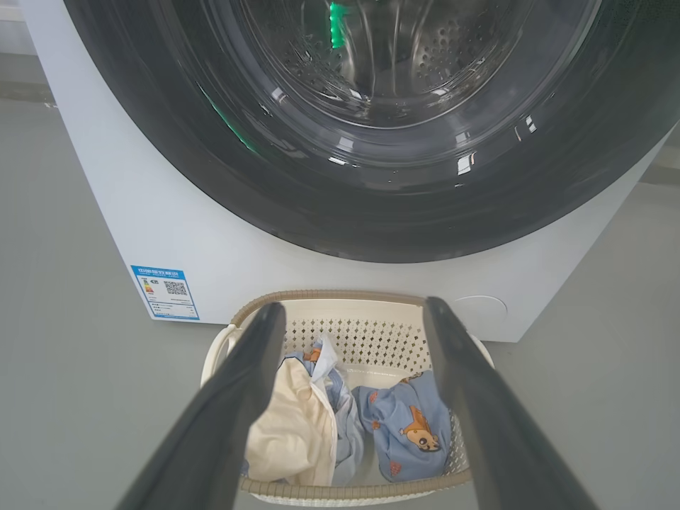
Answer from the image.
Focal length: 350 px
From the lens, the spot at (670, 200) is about 103 cm away.
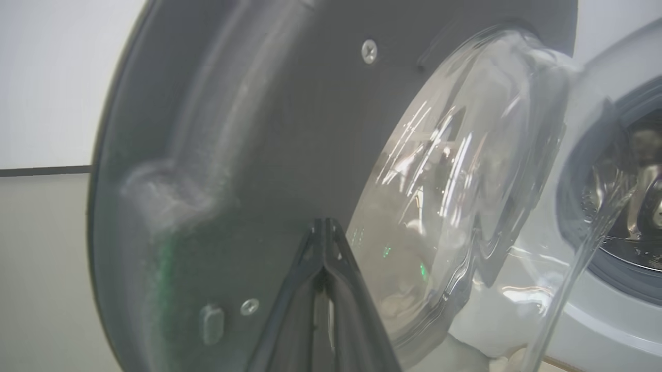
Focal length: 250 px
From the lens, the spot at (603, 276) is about 36 cm away.
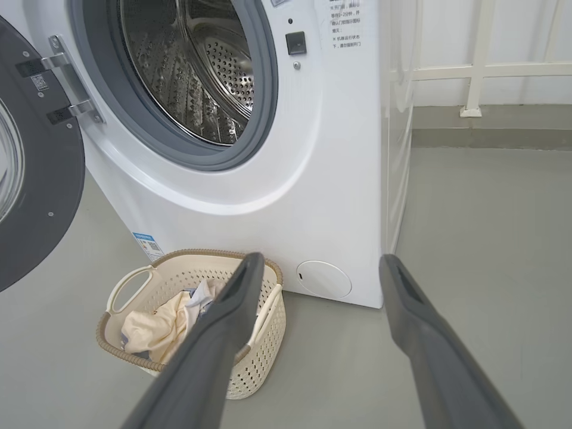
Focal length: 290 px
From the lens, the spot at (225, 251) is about 57 cm away.
